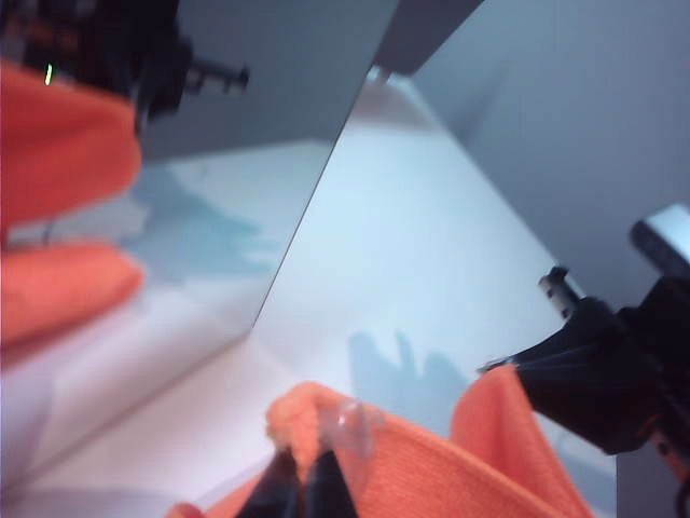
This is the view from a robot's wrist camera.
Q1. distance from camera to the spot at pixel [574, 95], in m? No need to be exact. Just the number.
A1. 0.99

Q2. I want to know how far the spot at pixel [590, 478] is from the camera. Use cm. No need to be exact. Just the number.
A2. 53

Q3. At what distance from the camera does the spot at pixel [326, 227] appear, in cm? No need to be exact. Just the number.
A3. 48

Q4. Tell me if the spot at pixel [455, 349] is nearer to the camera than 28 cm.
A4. no

